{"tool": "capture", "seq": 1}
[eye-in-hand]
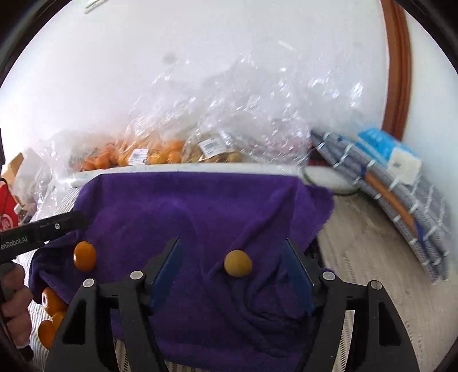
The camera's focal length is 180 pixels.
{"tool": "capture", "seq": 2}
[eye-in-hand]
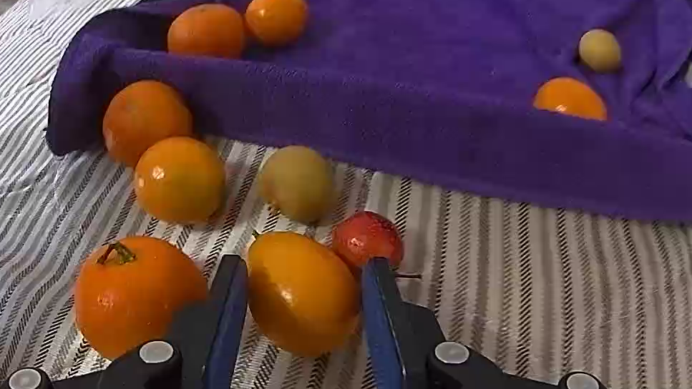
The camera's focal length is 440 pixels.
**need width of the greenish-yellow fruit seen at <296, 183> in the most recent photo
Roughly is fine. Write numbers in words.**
Thirty millimetres.

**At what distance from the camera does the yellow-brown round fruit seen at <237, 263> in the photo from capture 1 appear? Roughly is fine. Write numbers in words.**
One hundred forty-four millimetres.

